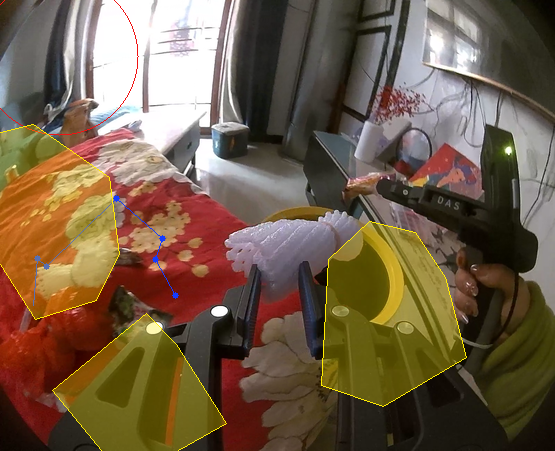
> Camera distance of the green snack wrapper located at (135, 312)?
14.6 cm
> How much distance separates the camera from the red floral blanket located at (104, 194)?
26.0 cm
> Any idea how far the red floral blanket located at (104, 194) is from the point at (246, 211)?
98.1 cm
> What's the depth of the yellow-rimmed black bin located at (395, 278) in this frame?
32.6 cm
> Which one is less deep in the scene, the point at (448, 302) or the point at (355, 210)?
the point at (448, 302)
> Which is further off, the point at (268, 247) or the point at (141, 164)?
the point at (141, 164)
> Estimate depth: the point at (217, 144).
165.6 cm
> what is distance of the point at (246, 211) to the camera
123.6 cm
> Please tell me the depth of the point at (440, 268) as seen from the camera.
46.7 cm
